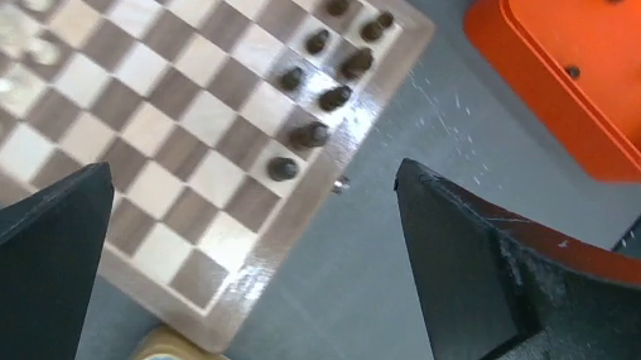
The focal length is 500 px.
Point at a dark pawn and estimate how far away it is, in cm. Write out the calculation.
Location: (336, 97)
Edge pixels: (319, 105), (351, 90)
Size in the image = √((351 − 319)² + (105 − 90)²) = 35 px
True size ≈ 2.6 cm
Depth = focal length × true size ÷ size in the image = 500 × 2.6 ÷ 35 = 37.1 cm
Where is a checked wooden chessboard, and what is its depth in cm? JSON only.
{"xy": [170, 22], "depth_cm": 35.4}
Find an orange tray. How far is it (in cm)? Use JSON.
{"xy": [546, 19], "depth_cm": 40.7}
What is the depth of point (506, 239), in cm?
8.6
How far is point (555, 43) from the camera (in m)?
0.405
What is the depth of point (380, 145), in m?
0.382
